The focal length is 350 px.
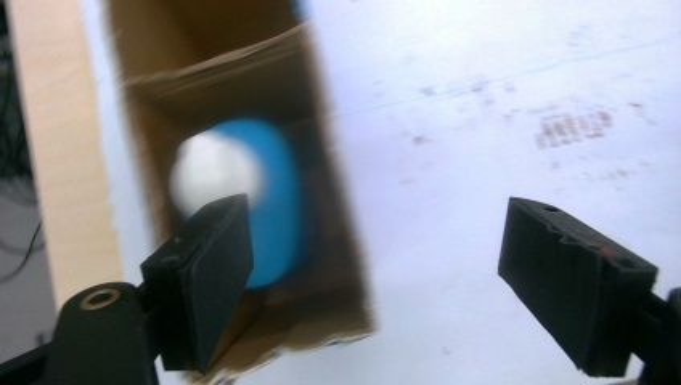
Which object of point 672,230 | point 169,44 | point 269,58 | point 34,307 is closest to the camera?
point 269,58

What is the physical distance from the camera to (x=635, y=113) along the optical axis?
0.331 meters

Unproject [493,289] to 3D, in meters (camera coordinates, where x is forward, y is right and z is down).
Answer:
(0.324, 0.145, 0.091)

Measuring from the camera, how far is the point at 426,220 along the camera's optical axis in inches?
12.99

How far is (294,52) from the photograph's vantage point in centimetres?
18.4

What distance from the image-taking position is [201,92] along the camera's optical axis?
0.192 m

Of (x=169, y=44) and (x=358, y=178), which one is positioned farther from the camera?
(x=358, y=178)

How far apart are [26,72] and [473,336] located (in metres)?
0.517

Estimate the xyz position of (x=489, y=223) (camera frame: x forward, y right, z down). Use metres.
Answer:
(0.328, 0.142, 0.030)

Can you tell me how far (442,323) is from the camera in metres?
0.324

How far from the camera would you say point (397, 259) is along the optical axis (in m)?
0.328

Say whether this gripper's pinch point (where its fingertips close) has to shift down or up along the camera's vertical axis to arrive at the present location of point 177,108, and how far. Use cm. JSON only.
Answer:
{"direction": "up", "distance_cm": 5.6}

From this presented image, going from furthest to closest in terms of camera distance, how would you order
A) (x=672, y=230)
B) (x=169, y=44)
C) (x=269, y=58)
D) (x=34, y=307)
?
(x=34, y=307), (x=672, y=230), (x=169, y=44), (x=269, y=58)

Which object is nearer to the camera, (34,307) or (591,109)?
(591,109)

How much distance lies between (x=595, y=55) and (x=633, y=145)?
95 millimetres

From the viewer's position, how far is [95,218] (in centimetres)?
34.3

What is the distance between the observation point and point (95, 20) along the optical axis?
13.91 inches

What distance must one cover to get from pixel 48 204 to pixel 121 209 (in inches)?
3.07

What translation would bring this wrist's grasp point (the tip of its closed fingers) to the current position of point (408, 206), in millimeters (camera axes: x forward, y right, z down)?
(219, 56, 7)

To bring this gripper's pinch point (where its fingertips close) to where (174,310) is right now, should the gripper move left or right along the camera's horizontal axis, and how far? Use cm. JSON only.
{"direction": "left", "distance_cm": 4.3}

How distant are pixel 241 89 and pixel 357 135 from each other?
0.152m

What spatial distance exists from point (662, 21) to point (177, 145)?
17.83 inches

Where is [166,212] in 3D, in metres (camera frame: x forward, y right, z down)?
(0.185, -0.092, 0.011)

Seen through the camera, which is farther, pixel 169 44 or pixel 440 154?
pixel 440 154

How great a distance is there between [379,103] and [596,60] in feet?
0.708

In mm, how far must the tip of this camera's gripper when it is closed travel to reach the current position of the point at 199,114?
155

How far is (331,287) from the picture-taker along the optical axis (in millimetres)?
325
